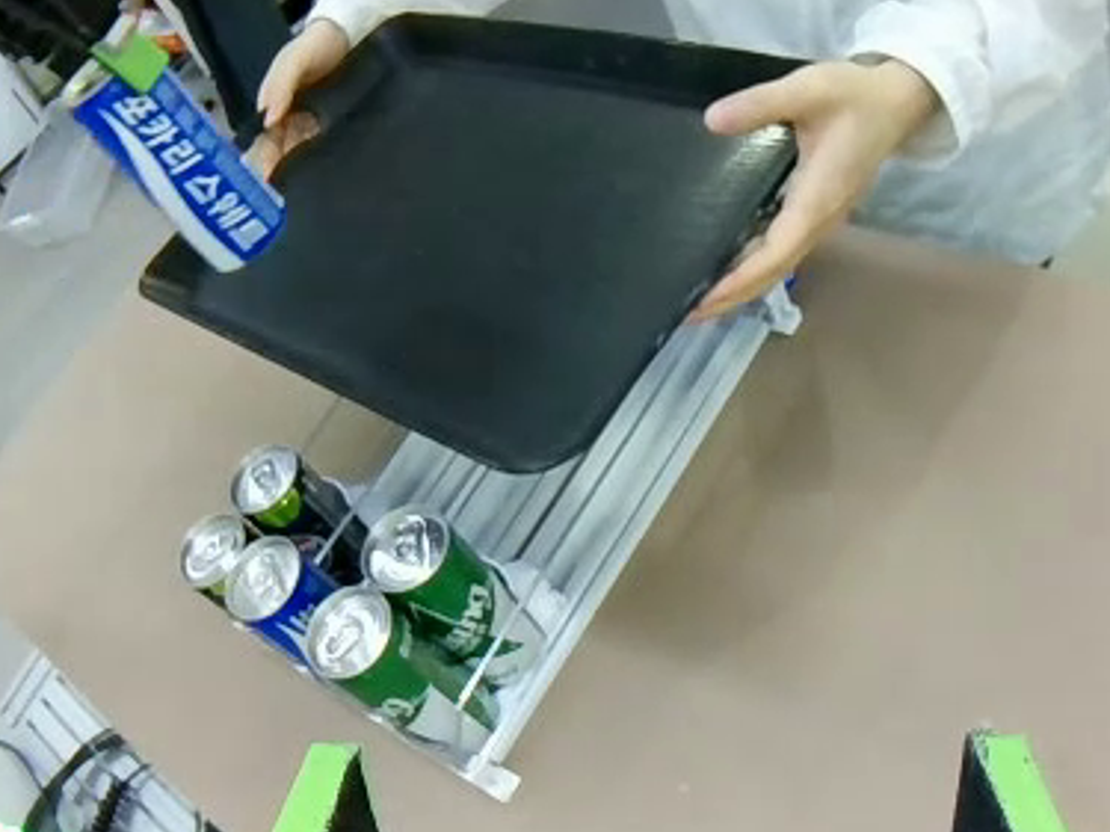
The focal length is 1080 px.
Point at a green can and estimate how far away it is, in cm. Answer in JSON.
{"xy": [415, 561], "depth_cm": 53.7}
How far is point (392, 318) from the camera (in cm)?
58.4
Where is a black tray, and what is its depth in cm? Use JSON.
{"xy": [516, 196], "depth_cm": 61.8}
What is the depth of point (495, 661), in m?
0.600
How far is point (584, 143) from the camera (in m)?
0.631
